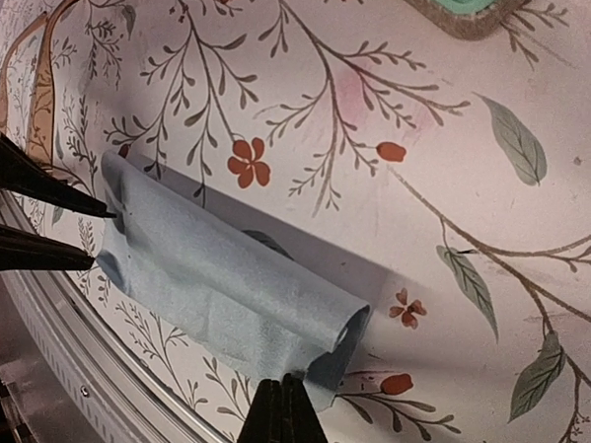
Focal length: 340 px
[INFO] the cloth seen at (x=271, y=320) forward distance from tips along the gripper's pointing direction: 1.2 centimeters
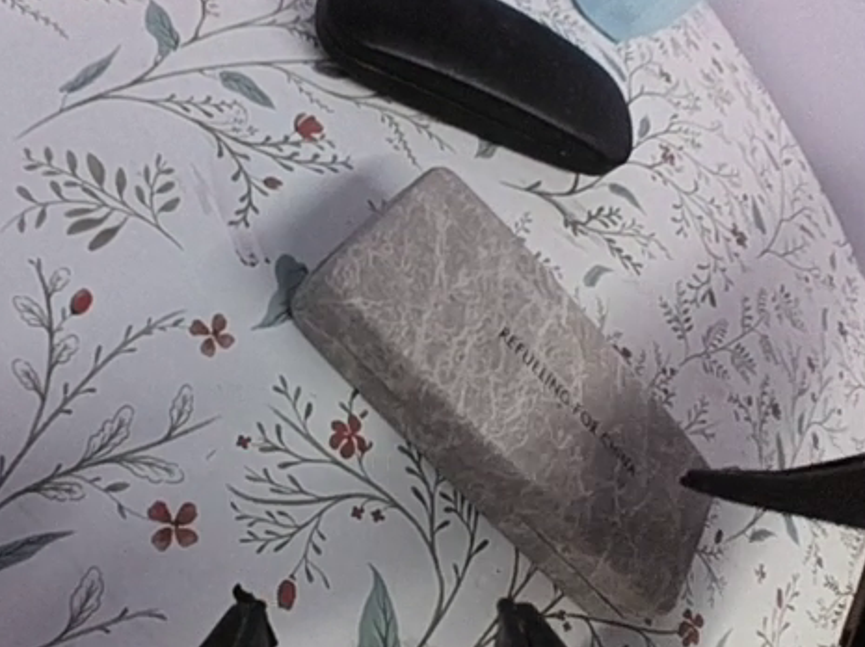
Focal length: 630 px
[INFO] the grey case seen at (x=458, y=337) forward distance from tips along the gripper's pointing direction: 9.2 centimeters
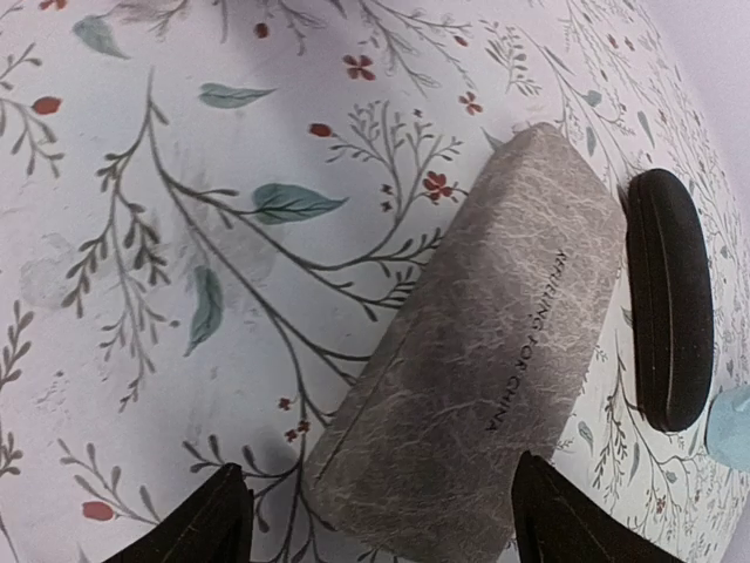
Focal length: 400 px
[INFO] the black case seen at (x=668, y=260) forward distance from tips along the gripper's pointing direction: 10.2 centimeters
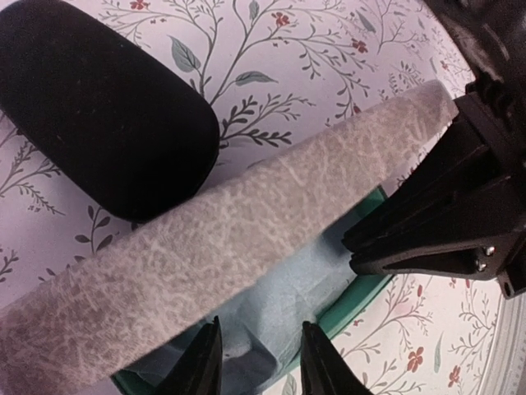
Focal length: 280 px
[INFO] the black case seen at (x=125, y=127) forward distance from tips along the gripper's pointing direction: 3.0 centimeters
